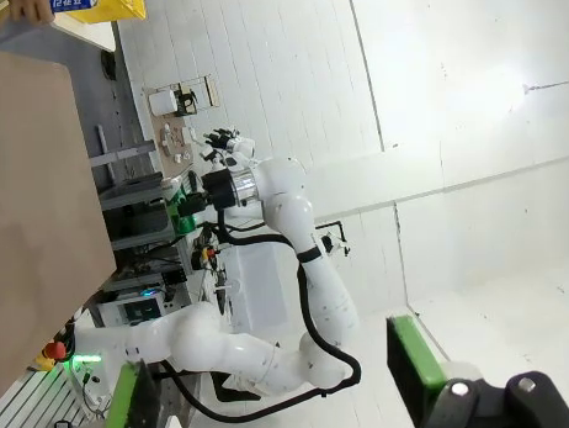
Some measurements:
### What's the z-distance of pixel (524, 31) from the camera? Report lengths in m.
4.067 metres

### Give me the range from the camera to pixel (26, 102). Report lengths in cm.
83.7 centimetres

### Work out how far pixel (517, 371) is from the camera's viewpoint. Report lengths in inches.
127.3 inches

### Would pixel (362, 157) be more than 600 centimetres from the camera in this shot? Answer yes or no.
no

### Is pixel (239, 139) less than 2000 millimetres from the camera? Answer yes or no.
no

